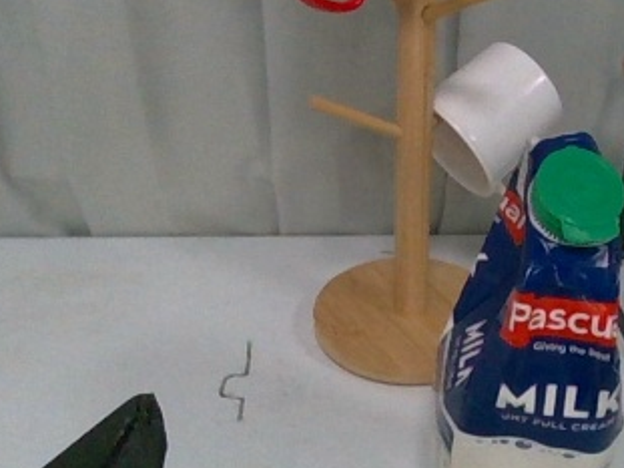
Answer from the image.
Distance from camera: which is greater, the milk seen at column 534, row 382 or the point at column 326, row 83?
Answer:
the point at column 326, row 83
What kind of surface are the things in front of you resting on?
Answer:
They are on a flat white surface with a small dark squiggly line on it.
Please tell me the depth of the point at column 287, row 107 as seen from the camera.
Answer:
54.4 cm
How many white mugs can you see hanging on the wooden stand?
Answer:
One white mug
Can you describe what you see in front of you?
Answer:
A wooden mug stand with a round base holds a white mug, and part of something red shows at the top edge. A blue and white milk carton with a green cap stands at the right. Part of something black is at the lower left, and a pale curtain hangs behind.
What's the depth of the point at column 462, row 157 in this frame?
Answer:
46.6 cm
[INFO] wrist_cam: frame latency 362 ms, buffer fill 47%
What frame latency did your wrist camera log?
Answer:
362 ms
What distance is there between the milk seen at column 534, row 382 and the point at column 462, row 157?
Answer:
22.0 cm
